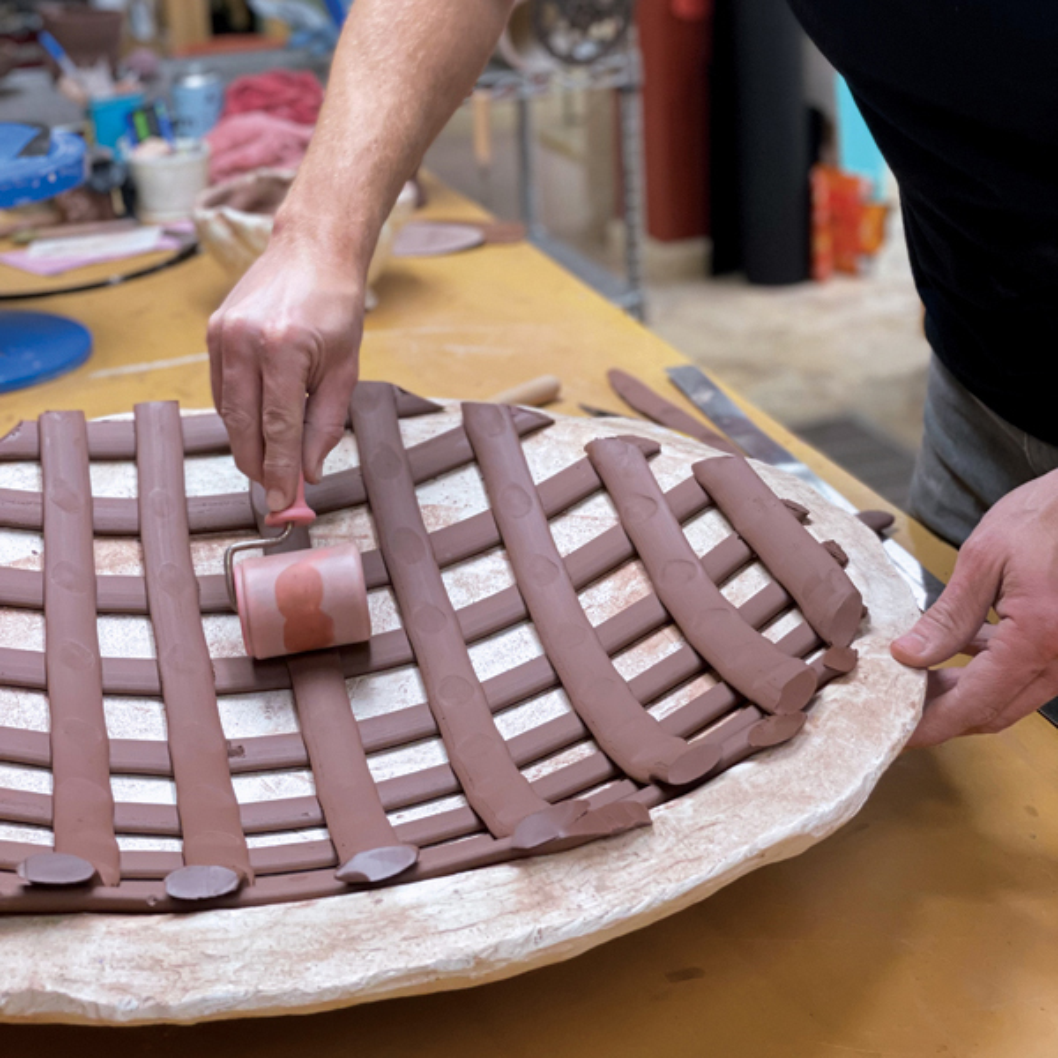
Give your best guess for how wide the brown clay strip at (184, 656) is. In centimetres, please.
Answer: Around 3.8 centimetres
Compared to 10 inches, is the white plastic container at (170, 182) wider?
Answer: No
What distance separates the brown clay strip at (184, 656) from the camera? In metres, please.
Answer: Around 1.460 metres
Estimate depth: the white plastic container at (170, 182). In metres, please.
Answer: Around 2.289 metres
